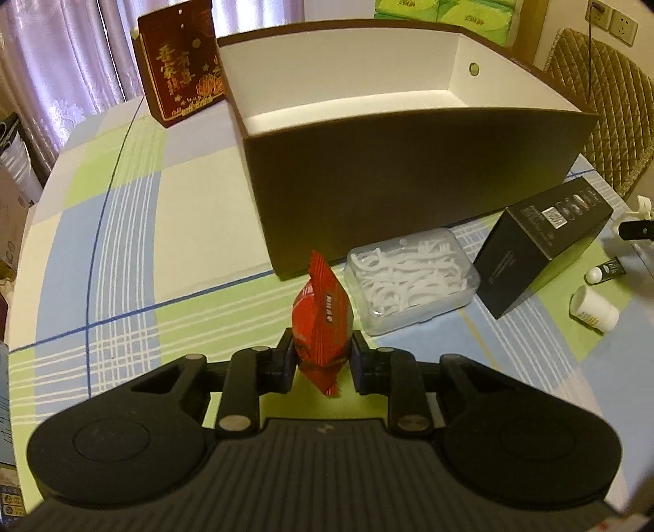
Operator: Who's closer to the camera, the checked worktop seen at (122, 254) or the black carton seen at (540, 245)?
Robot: The black carton.
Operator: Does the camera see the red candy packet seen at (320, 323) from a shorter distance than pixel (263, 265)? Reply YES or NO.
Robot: YES.
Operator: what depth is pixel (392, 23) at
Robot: 29.2 cm.
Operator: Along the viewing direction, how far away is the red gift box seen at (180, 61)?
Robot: 28.6 cm.
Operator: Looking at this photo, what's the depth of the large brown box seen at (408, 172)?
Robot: 17.2 cm.
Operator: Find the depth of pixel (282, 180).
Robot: 14.8 cm.
